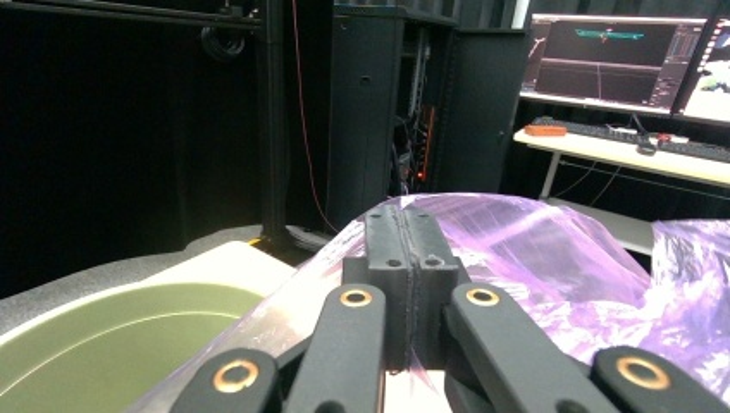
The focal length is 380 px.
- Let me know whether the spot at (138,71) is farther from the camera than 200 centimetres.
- No.
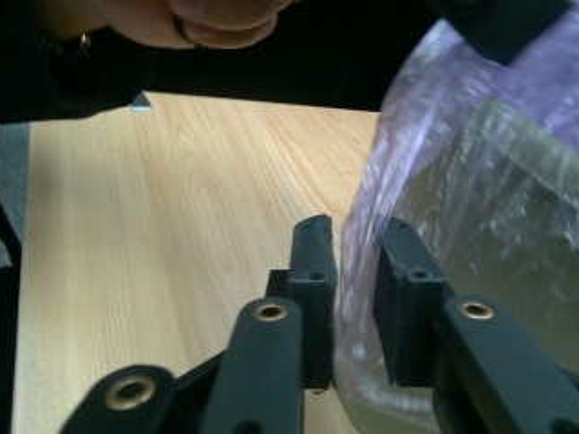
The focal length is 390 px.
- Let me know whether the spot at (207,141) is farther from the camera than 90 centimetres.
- No.
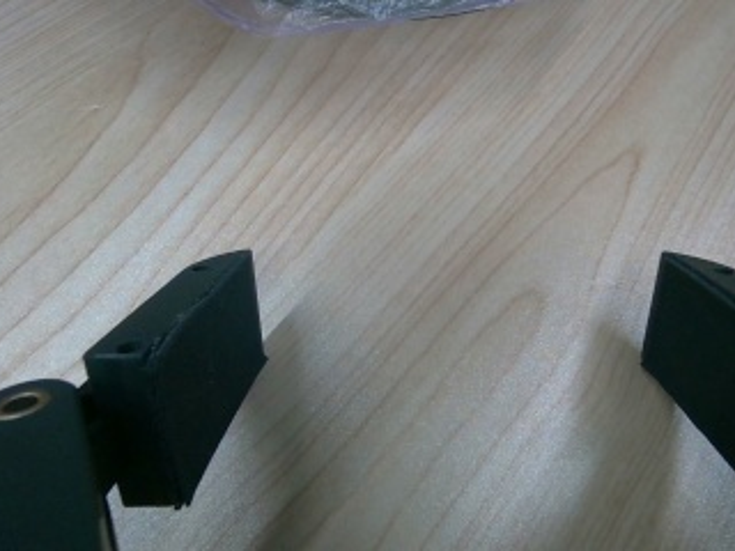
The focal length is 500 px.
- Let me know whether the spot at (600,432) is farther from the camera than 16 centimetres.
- No.
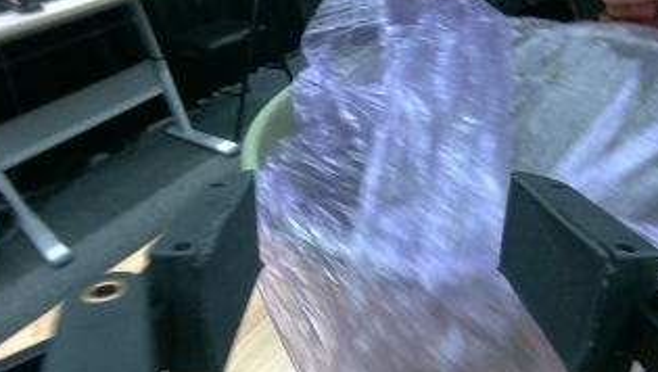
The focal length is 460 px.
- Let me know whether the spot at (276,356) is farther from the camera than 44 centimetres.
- No.
